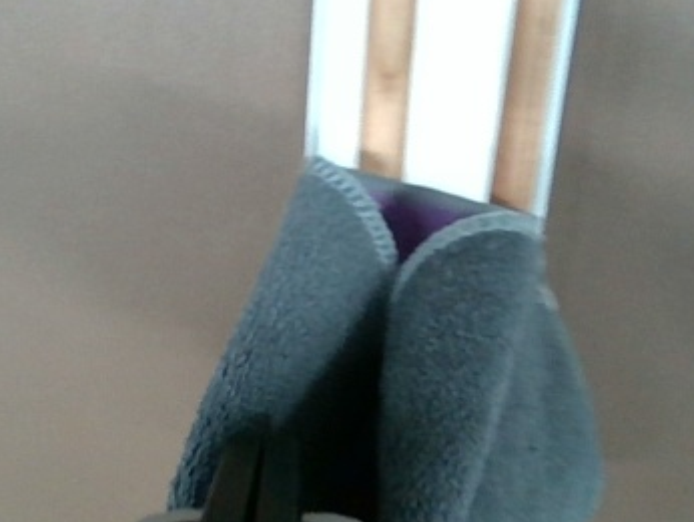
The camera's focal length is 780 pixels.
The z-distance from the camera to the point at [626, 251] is 352 millimeters.
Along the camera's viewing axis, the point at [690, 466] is 385 millimeters out.
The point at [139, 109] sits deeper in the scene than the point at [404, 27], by 144 millimeters.
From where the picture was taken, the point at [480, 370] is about 201 millimeters away.
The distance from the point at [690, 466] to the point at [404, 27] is 284 millimeters.
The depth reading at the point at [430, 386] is 202 millimeters.
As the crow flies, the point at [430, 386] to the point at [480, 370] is 13 millimeters.
